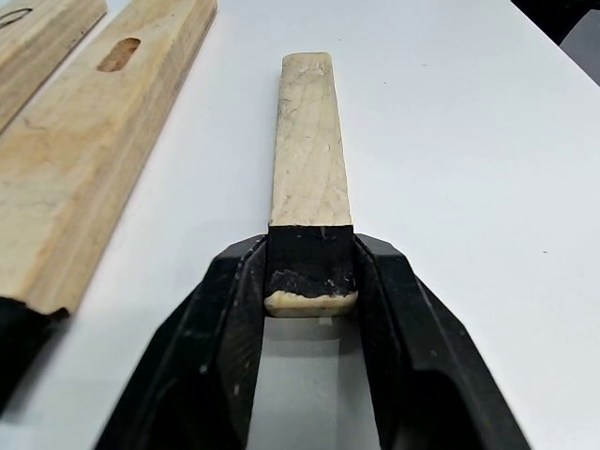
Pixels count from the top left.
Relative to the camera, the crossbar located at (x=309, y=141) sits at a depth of five inches.
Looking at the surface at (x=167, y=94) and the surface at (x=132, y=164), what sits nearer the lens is the surface at (x=132, y=164).
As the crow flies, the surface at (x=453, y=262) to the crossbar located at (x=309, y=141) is three inches.
